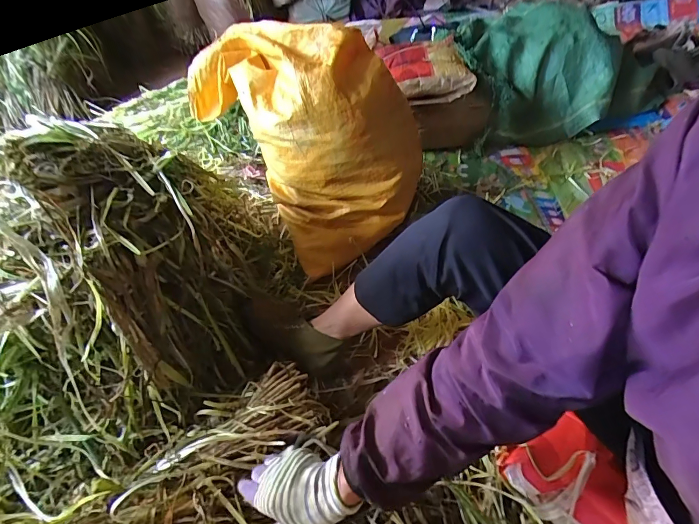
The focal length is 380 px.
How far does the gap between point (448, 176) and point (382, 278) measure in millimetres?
737

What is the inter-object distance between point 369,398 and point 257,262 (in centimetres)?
37.5

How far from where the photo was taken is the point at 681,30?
164.9 cm

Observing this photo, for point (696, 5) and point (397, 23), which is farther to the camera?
point (696, 5)

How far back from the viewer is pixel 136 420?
59.4 centimetres

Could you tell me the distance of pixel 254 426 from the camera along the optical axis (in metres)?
0.555

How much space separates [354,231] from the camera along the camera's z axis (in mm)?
864

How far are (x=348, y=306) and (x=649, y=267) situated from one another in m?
0.445

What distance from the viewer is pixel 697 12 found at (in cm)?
171.1

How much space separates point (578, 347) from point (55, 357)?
0.636 metres

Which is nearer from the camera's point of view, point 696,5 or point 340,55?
point 340,55

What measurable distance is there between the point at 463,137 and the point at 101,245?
1.116 metres

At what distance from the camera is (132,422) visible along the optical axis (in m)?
0.593

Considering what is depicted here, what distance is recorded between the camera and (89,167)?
544 millimetres

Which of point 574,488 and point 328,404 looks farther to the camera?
point 328,404

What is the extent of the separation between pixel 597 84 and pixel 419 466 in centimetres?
136.7

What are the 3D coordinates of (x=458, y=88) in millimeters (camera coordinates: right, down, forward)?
(335, -531, 1167)

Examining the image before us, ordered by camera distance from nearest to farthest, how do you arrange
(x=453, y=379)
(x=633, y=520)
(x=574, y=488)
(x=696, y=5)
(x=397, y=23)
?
(x=453, y=379), (x=633, y=520), (x=574, y=488), (x=397, y=23), (x=696, y=5)

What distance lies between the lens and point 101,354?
1.855 feet

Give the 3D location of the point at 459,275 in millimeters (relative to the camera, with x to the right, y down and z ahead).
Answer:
(133, 16, 460)

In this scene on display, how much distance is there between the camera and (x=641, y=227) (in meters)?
0.237

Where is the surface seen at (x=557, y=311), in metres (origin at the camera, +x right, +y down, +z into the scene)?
(0.163, 0.039, 0.300)

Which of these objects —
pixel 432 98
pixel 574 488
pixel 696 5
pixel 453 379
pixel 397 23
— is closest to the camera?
pixel 453 379
